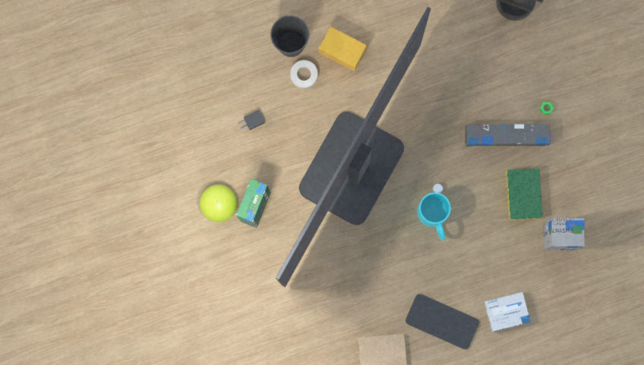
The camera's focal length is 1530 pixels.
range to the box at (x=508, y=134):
11 feet
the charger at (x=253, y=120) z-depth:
11 feet
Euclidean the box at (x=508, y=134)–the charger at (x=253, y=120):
2 feet
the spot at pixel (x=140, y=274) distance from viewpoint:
11 feet
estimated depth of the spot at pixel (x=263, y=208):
11 feet
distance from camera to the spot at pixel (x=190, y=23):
11 feet
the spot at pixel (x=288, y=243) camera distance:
11 feet
